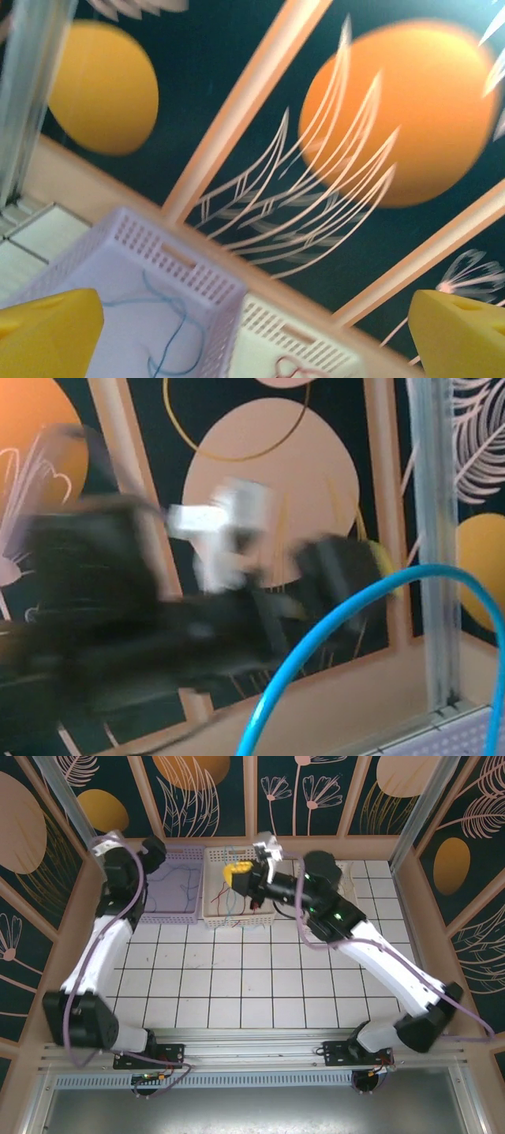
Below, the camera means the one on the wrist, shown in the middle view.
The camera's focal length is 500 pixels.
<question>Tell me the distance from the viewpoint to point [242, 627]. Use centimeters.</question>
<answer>30.1</answer>
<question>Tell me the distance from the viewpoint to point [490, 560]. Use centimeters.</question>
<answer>71.0</answer>
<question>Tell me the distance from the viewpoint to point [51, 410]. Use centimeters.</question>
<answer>55.8</answer>
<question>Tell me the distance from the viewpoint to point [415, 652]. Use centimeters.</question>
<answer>83.6</answer>
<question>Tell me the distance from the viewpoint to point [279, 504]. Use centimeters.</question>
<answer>68.8</answer>
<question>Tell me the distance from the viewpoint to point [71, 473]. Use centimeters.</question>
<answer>58.2</answer>
